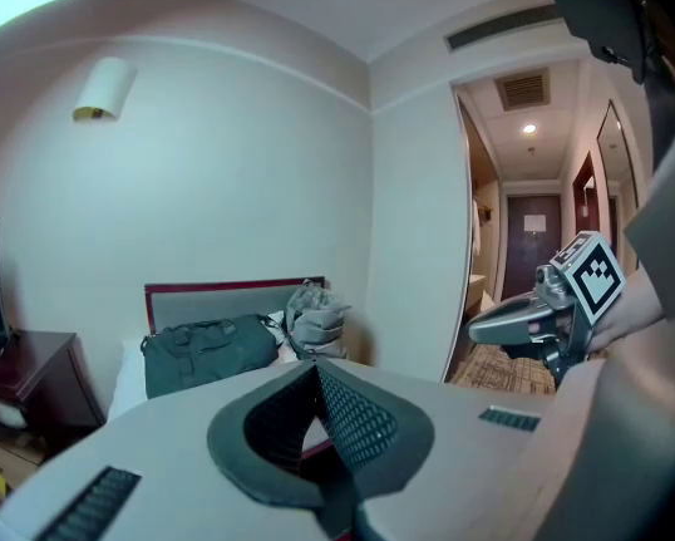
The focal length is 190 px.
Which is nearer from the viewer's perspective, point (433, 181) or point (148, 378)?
point (148, 378)

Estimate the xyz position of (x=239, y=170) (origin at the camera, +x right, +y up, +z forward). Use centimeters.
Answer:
(-44.5, 47.0, 74.3)

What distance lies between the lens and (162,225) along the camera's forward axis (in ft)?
1.85

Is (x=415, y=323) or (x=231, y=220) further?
(x=415, y=323)

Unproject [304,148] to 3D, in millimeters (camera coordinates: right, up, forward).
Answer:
(-171, 688, 947)

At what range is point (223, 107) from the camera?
0.63 m

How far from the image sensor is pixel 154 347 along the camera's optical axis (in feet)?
1.49

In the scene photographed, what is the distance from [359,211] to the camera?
1.28 meters

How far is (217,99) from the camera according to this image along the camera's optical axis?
1.982 feet

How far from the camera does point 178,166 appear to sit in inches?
22.35

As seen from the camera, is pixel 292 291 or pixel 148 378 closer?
pixel 148 378

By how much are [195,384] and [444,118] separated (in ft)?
5.72

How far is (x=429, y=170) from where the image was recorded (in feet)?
3.46

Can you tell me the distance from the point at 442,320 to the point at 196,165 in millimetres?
1496

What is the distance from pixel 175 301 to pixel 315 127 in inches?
47.11

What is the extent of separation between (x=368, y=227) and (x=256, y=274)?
858 mm

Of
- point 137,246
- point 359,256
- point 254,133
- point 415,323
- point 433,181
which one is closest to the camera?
point 137,246

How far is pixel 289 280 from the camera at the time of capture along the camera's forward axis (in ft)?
3.16

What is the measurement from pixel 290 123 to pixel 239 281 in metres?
0.90

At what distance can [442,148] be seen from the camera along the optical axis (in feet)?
3.20

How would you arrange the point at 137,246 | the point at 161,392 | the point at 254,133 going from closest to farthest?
the point at 161,392
the point at 137,246
the point at 254,133

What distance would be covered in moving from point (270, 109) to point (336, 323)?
1.13 metres

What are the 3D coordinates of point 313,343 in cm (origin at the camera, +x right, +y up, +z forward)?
(-9.9, -31.1, 77.7)
